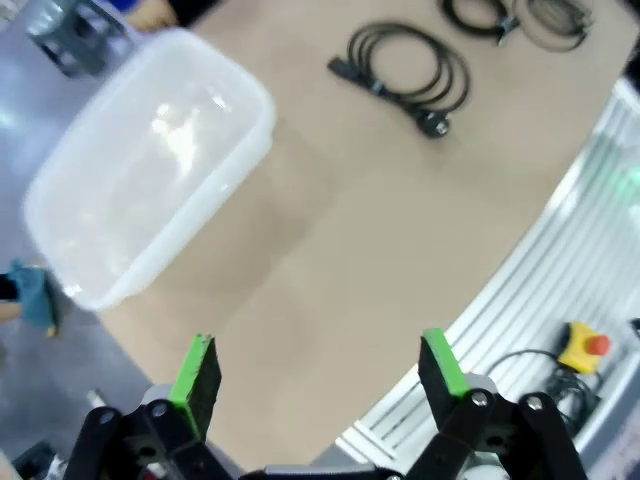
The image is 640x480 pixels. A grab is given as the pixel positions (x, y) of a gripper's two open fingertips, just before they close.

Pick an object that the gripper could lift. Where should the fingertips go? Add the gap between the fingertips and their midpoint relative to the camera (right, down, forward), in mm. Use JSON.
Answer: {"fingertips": [[384, 107], [400, 87]], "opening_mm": 42, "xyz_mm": [103, -210, 472]}

